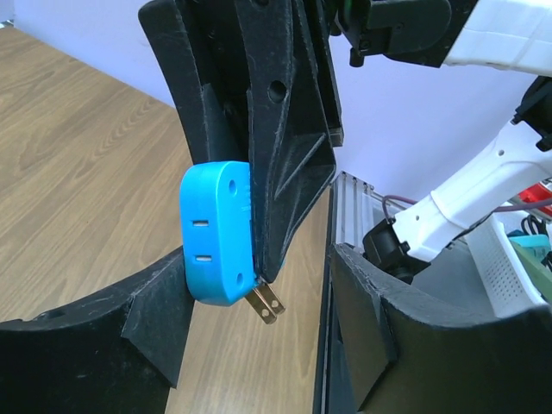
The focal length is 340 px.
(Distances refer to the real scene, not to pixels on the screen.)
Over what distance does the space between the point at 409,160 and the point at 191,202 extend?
0.706 metres

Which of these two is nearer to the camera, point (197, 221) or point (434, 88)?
point (197, 221)

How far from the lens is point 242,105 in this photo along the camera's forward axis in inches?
6.49

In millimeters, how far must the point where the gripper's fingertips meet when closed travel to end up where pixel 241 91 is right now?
75

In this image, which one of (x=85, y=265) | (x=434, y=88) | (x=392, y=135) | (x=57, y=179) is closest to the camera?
(x=85, y=265)

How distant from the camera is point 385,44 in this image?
0.674 ft

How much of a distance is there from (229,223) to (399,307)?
0.067 meters

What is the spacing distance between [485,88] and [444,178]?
20.4cm

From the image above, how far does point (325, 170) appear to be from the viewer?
181 mm

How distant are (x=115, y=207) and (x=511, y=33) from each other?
1.542 feet

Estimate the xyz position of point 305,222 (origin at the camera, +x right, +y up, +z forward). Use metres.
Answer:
(0.051, -0.019, 0.635)

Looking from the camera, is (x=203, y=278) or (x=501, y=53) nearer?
(x=203, y=278)

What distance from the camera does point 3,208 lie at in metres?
0.397

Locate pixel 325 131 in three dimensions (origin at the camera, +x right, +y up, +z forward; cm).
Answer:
(2.3, 4.0, 16.7)

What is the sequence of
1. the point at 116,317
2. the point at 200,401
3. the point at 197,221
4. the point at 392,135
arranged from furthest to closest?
the point at 392,135 > the point at 200,401 > the point at 197,221 > the point at 116,317

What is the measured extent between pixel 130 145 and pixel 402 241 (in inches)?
17.94

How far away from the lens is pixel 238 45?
0.482 ft

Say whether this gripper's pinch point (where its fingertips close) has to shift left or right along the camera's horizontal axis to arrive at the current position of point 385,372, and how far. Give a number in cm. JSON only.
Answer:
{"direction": "right", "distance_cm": 3.1}

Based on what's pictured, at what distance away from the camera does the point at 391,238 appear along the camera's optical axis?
463 mm

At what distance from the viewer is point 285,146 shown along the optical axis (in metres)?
0.160

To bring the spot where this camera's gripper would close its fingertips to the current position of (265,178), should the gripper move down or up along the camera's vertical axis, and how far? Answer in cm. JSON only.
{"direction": "up", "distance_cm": 3.0}

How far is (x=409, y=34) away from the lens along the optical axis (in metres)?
0.202

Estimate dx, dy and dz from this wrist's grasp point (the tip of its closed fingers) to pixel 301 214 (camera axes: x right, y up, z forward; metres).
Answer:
(0.017, 0.015, 0.016)

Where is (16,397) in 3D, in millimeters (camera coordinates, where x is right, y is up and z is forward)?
(-40, -29, 52)

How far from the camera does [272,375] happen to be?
1.339 ft

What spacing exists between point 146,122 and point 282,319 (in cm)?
43.2

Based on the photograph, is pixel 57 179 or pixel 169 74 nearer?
pixel 169 74
